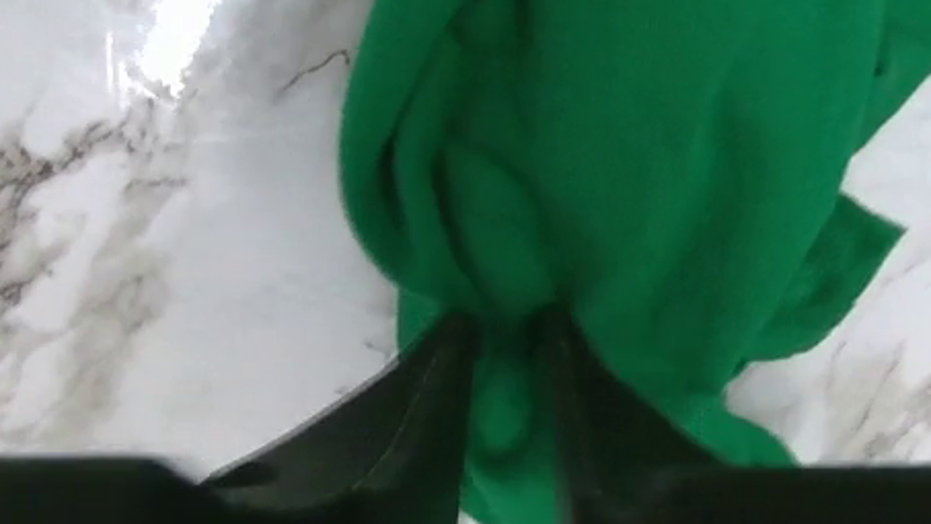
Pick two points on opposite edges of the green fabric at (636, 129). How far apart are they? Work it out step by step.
True size ≈ 8.7 cm
Edge pixels: (347, 100), (852, 152)
Size in pixels = √((852 − 347)² + (152 − 100)²) = 508 px
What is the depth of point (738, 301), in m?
0.143
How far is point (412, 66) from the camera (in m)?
0.130
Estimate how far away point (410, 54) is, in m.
0.128
